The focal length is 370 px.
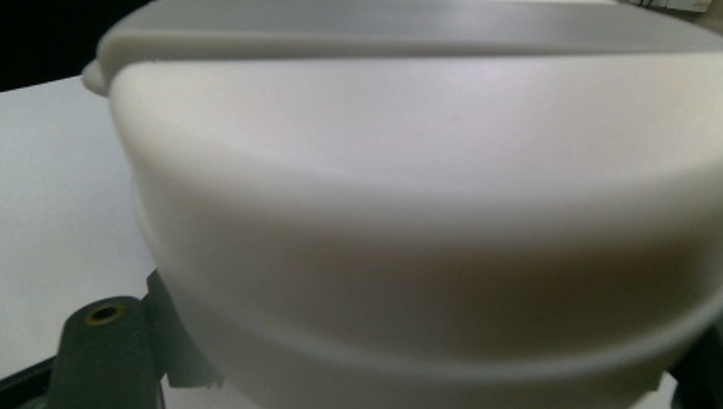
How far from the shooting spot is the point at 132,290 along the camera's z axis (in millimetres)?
152

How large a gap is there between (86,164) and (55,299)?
0.350ft

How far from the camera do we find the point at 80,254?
0.166m

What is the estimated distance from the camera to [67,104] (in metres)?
0.287

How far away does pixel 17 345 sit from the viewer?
132 mm

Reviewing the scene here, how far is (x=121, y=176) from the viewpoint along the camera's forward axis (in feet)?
0.700

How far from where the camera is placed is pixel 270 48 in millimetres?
151

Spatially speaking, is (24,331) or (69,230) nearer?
(24,331)

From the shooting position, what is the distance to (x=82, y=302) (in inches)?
5.76

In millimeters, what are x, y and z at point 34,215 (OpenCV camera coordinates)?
(-165, 5, 186)

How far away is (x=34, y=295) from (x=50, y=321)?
0.71 inches

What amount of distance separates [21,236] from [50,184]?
4.2 cm

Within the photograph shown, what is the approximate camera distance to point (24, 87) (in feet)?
1.048

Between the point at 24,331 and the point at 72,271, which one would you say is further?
the point at 72,271

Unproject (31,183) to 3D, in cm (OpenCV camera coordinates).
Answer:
(-18.5, -1.3, 20.7)

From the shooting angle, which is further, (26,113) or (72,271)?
(26,113)

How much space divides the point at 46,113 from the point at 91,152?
0.270 ft

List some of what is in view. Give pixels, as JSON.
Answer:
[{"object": "lid", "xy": [410, 196]}]
